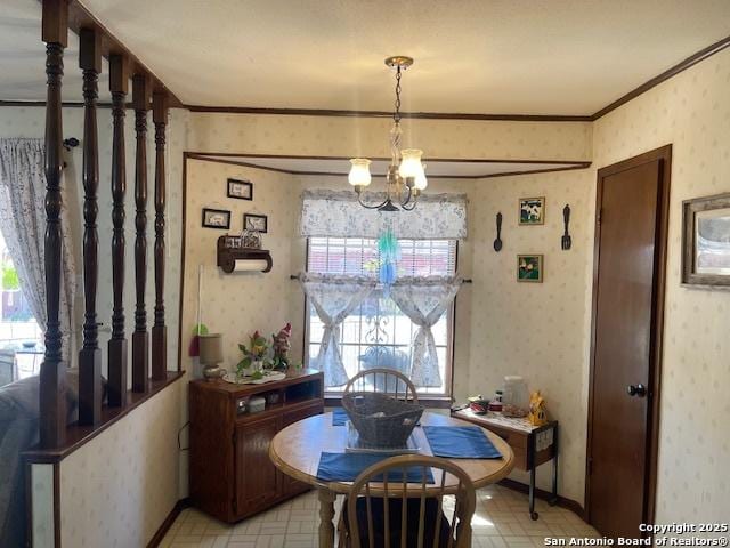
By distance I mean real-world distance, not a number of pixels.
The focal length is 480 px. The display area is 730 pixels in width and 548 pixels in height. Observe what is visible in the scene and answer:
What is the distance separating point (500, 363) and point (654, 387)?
130 centimetres

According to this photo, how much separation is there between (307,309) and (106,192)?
1.67m

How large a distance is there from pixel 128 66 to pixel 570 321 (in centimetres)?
308

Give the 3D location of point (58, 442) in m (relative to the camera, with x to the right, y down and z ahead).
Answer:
(-1.15, 0.63, 1.80)

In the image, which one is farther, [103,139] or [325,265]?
[325,265]

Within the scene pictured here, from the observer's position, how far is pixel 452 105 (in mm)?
3016

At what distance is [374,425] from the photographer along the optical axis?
215 centimetres

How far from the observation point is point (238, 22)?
6.59 feet

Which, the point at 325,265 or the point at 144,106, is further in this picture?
the point at 325,265

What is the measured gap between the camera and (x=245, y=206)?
11.6 ft

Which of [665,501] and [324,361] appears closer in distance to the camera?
[665,501]

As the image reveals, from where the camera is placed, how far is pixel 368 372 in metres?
3.07

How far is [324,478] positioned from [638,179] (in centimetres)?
229

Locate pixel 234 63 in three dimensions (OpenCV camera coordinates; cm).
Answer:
(-66, -107, 244)

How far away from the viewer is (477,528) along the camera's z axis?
3.04m

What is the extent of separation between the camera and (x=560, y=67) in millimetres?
2402

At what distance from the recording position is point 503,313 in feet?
12.1

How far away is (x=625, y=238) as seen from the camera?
2801 mm

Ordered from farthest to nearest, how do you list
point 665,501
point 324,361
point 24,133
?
point 324,361
point 24,133
point 665,501

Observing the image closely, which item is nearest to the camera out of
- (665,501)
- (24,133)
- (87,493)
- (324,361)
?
(87,493)

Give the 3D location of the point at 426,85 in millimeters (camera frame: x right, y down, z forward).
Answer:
(340, -1052, 2672)

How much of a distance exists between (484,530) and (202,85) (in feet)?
10.5

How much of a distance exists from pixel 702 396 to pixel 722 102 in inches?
50.9
